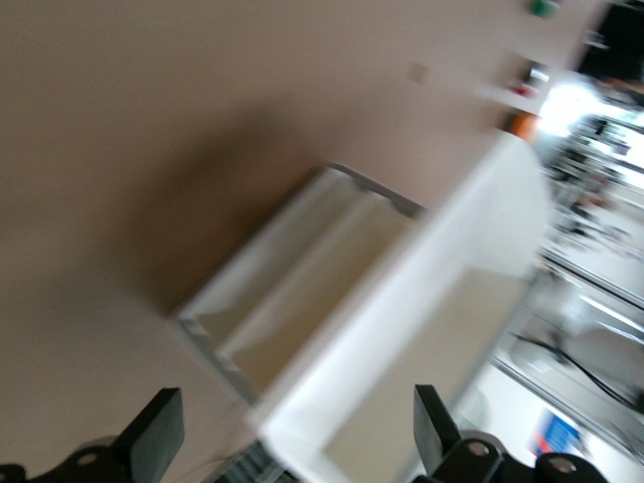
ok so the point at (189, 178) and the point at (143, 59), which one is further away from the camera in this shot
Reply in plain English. The point at (189, 178) lies farther out.
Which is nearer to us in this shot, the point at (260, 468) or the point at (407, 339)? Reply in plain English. The point at (407, 339) is in front.
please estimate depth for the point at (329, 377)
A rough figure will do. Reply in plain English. It's 12 inches away.
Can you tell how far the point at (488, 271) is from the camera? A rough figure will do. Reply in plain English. It's 16 inches away.
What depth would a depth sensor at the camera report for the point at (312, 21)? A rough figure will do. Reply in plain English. 14 inches from the camera.
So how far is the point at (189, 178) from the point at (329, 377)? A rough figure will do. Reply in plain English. Best guess: 8 inches.
